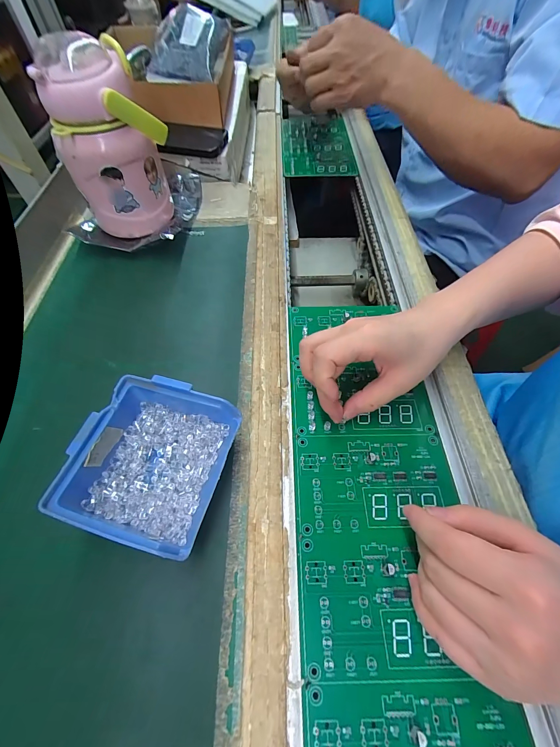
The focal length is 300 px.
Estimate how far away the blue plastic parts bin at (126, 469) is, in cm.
21.9
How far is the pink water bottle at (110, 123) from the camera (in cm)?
34.9
